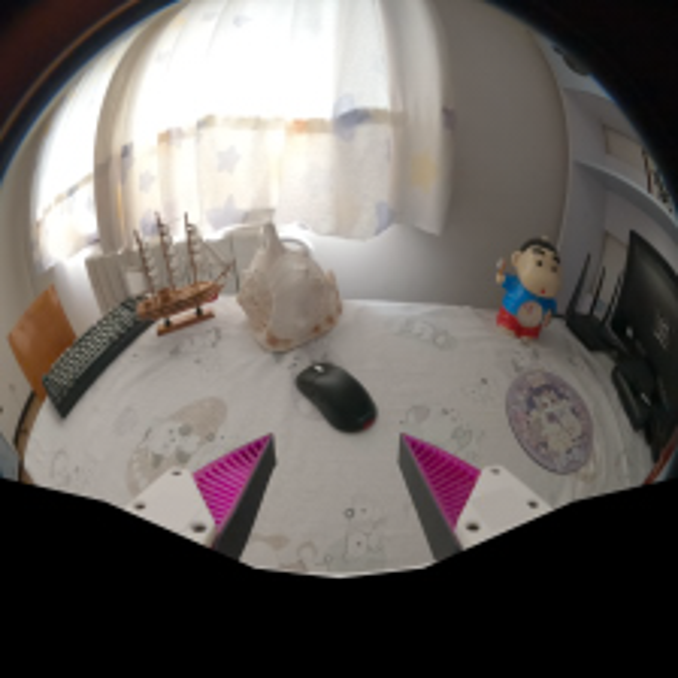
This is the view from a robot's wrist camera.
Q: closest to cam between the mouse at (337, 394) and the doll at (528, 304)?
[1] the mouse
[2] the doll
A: 1
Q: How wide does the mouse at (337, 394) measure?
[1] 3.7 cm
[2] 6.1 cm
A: 2
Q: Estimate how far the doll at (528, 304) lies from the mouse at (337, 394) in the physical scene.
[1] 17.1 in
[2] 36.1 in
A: 1
